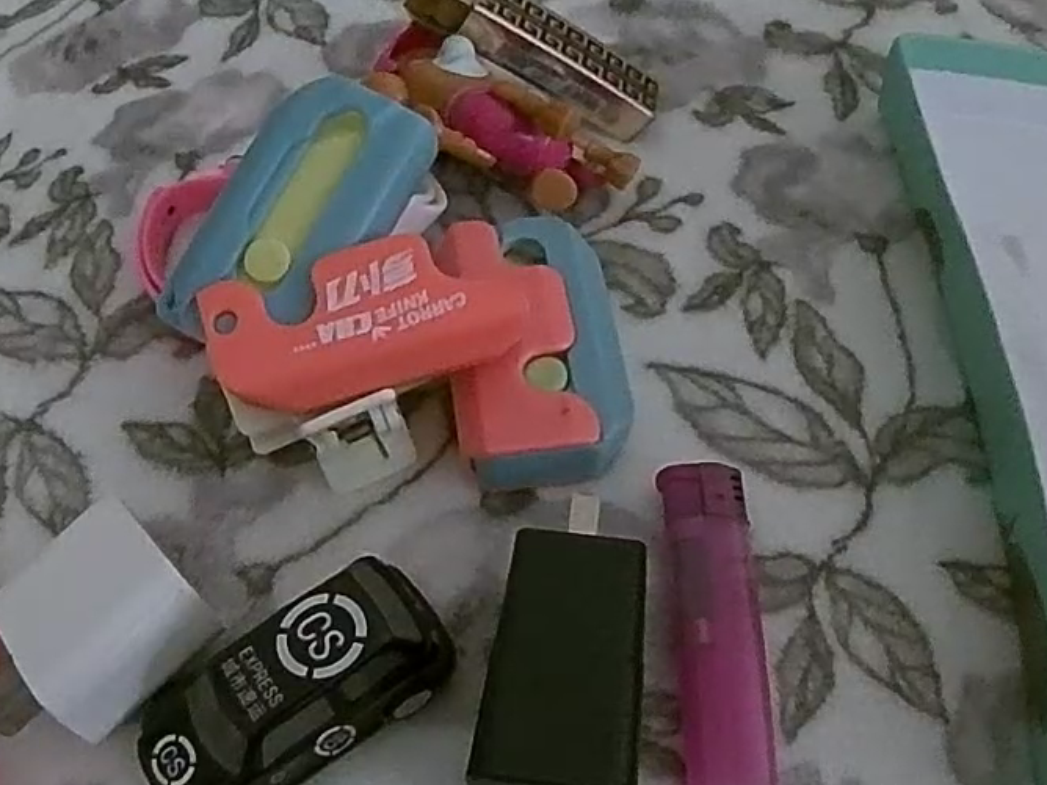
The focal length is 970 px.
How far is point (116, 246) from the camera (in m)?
0.281
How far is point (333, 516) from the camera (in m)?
0.234
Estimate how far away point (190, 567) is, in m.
0.233
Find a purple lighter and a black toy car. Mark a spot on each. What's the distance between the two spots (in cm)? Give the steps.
Purple lighter: at (724, 687), depth ≈ 19.5 cm
Black toy car: at (358, 651), depth ≈ 19.1 cm
Difference in the image plane ≈ 7.7 cm
Depth difference = 19.5 − 19.1 = 0.4 cm
Distance = √(difference in the image plane² + depth difference²) = √(7.7² + 0.4²) = 7.7 cm
